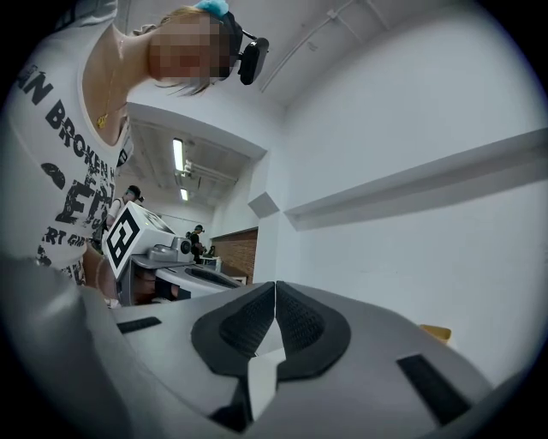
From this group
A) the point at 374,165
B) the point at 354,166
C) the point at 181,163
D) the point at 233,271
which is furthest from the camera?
the point at 181,163

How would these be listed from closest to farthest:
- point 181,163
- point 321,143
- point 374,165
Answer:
1. point 374,165
2. point 321,143
3. point 181,163

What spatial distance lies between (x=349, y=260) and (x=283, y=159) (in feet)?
3.87

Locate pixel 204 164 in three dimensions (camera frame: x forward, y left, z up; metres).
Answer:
(3.275, 2.066, 1.561)

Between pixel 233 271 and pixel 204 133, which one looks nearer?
pixel 204 133

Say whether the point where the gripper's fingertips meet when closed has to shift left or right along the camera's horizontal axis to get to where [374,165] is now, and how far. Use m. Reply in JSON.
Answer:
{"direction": "right", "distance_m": 0.529}

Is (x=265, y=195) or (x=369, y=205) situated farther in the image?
(x=265, y=195)

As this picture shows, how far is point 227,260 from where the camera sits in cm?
316.1

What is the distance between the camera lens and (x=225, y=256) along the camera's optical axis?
3350 mm

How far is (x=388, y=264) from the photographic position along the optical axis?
521 millimetres

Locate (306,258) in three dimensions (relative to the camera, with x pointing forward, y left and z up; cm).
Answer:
(102.9, -25.1, -33.4)

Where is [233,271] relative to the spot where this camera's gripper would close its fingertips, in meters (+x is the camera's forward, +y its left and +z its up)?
(2.029, 0.751, -0.892)

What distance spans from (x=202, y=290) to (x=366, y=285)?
0.82 meters

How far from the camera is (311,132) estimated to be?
1.07m

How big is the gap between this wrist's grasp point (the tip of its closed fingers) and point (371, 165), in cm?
77.3

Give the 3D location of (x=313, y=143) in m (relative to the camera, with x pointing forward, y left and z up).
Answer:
(1.009, -0.331, 0.652)

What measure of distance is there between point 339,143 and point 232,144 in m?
1.09

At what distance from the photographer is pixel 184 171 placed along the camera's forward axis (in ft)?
10.15

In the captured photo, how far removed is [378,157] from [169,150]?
14.467 ft

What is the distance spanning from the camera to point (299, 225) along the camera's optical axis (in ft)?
3.89

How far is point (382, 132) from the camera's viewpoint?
522 mm

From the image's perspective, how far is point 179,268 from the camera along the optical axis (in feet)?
0.40

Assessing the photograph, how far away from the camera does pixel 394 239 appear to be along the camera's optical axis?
0.52 m

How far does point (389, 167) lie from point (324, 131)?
2.206ft

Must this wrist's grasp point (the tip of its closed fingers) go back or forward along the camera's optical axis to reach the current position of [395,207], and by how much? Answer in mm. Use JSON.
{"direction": "forward", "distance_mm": 438}

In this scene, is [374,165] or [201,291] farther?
[374,165]

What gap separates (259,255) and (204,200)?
5114 mm
